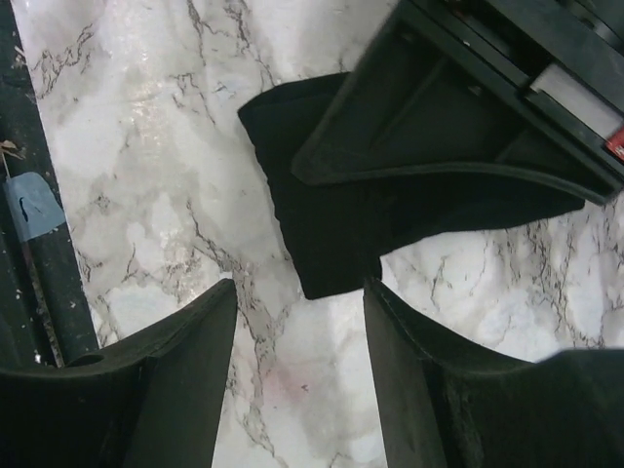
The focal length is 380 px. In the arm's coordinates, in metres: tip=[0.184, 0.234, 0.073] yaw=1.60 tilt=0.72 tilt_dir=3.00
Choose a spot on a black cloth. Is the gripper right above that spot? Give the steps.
Black cloth: pixel (336, 228)
Going straight down, the gripper lands at: (287, 256)
Gap right in the picture ≈ 0.024 m
Gap up in the picture ≈ 0.015 m
Picture right, in the arm's axes = (cos(yaw), sin(yaw)) = (cos(1.60), sin(1.60)) = (-0.029, 1.000)
Picture up, in the arm's axes = (-sin(yaw), cos(yaw)) = (-1.000, -0.029)
Move = gap right * picture right + gap up * picture up = 0.024 * (-0.029, 1.000) + 0.015 * (-1.000, -0.029) = (-0.016, 0.024) m
Target = tip + move = (0.184, 0.234) + (-0.016, 0.024) = (0.168, 0.258) m
Distance to move = sqrt((-0.016)^2 + 0.024^2) = 0.029 m
Lined up (within 0.02 m)? 0.029 >= 0.02, so no
